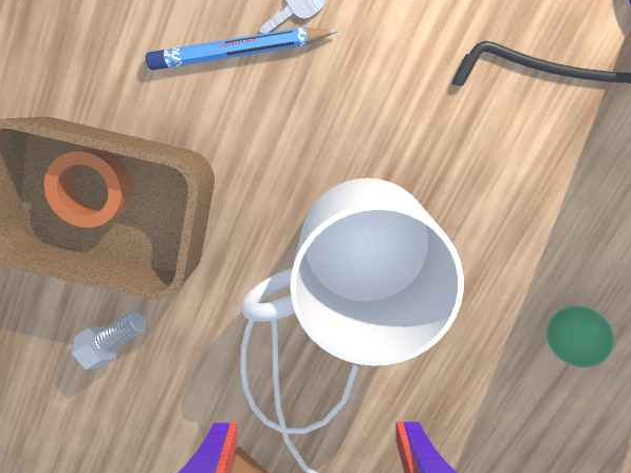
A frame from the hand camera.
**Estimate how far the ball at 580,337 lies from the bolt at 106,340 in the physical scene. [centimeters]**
30.8

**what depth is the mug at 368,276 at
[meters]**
0.323

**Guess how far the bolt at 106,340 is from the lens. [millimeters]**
327

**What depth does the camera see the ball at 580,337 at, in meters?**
0.295

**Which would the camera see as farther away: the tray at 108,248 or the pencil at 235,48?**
tray

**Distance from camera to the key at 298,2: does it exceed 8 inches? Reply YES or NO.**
YES

